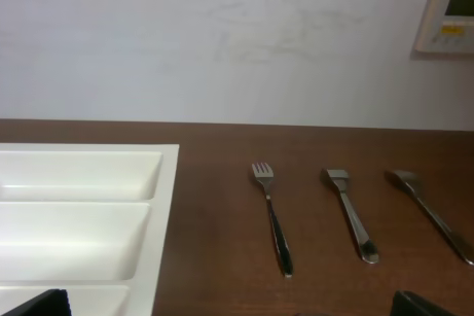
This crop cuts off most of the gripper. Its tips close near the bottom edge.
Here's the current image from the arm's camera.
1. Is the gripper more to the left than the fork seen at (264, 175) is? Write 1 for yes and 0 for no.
1
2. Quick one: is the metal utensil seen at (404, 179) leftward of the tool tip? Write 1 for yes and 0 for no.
0
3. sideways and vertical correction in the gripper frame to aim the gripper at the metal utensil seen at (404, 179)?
Move the gripper 242 millimeters to the right and 113 millimeters down.
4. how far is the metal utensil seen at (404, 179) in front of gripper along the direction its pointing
348 millimeters from the fingertips.
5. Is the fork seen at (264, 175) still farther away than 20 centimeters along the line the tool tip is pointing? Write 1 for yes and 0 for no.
1
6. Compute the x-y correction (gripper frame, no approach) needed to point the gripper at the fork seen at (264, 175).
To center the fork seen at (264, 175) on the tool axis, the gripper moves 50 millimeters to the right and 107 millimeters down.
